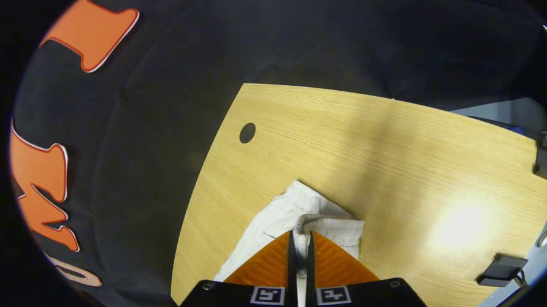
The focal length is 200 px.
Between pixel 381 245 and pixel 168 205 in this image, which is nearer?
pixel 381 245

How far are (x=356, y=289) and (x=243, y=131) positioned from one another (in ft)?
1.483

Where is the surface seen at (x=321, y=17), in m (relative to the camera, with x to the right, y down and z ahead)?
(0.120, -0.440, 0.418)

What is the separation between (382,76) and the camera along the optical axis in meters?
0.611

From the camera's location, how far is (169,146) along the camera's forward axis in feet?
1.467

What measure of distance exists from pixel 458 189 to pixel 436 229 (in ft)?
0.224

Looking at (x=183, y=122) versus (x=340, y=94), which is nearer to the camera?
(x=340, y=94)

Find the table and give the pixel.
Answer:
(395,170)

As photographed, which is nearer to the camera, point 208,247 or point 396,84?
point 208,247

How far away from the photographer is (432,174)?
0.199m

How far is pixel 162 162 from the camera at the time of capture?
0.445 metres

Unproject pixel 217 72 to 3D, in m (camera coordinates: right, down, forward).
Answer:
(-0.153, -0.237, 0.461)

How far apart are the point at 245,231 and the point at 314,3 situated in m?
0.665

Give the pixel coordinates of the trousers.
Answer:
(296, 213)

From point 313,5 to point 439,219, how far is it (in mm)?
615

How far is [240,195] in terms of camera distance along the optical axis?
41.9 cm

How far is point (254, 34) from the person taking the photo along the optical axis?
1.463 ft

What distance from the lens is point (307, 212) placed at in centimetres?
28.6

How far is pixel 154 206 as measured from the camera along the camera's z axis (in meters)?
0.461
